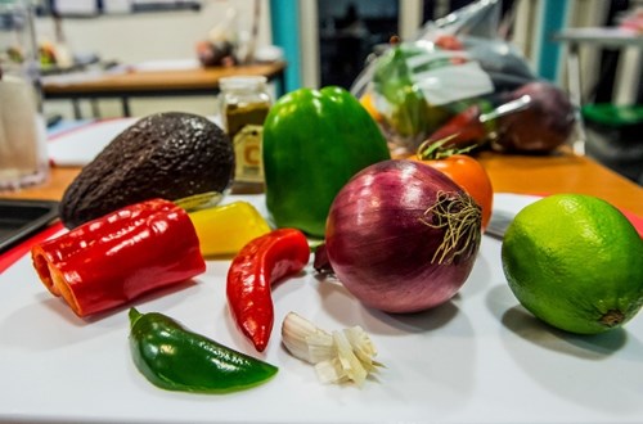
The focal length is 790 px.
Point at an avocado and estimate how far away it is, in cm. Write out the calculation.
Position in the image: (151, 166)
Opposite edges: (61, 202), (228, 138)
Size in the image = √((228 − 61)² + (202 − 138)²) = 179 px
Actual size ≈ 11.0 cm
Distance = focal length × actual size ÷ size in the image = 790 × 11.0 ÷ 179 = 48.5 cm
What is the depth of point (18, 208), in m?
0.556
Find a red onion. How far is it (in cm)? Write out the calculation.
Position in the image: (403, 237)
Opposite edges: (327, 225), (479, 247)
Size in the image = √((479 − 327)² + (247 − 225)²) = 154 px
Actual size ≈ 7.4 cm
Distance = focal length × actual size ÷ size in the image = 790 × 7.4 ÷ 154 = 38.0 cm
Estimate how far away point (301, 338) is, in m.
0.374
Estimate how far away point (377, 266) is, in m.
0.378
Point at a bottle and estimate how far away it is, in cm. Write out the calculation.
Position in the image: (246, 129)
Opposite edges: (243, 76), (248, 193)
Size in the image = √((248 − 243)² + (193 − 76)²) = 117 px
Actual size ≈ 8.5 cm
Distance = focal length × actual size ÷ size in the image = 790 × 8.5 ÷ 117 = 57.4 cm
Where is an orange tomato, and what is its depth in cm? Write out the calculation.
Position in the image: (467, 179)
Opposite edges: (412, 156), (491, 202)
Size in the image = √((491 − 412)² + (202 − 156)²) = 91 px
Actual size ≈ 5.2 cm
Distance = focal length × actual size ÷ size in the image = 790 × 5.2 ÷ 91 = 45.1 cm
